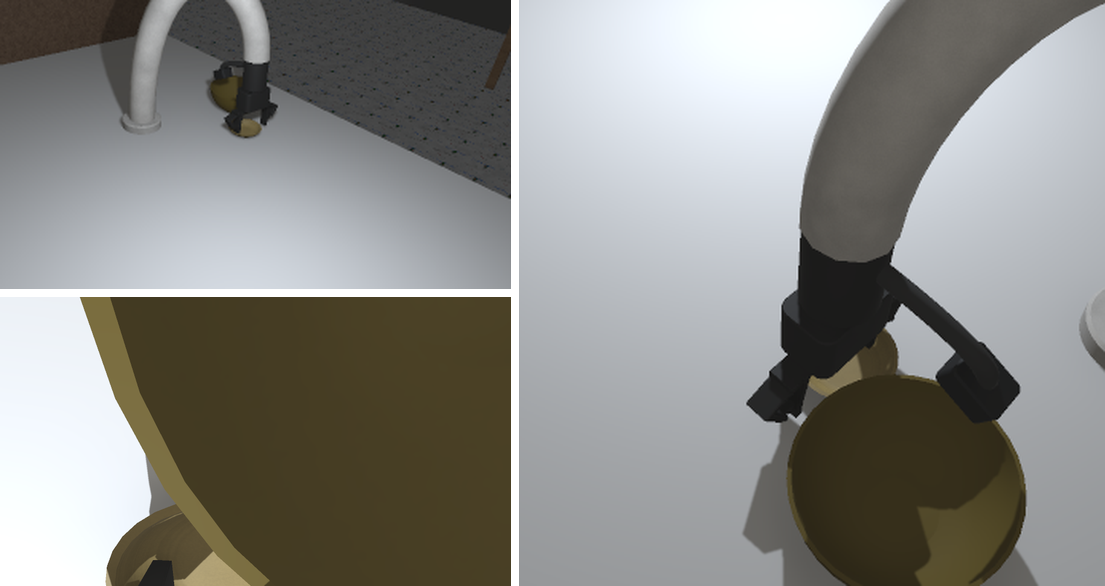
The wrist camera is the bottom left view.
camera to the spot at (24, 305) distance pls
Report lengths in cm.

Roughly 9.3 centimeters from the viewpoint.

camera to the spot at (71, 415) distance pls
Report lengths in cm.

Roughly 10.7 centimeters from the viewpoint.

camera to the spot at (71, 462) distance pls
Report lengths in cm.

Roughly 11.5 centimeters from the viewpoint.

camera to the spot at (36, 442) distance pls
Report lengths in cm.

Roughly 11.2 centimeters from the viewpoint.

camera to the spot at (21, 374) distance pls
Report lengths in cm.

Roughly 10.1 centimeters from the viewpoint.

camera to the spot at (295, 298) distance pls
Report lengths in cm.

Roughly 7.7 centimeters from the viewpoint.

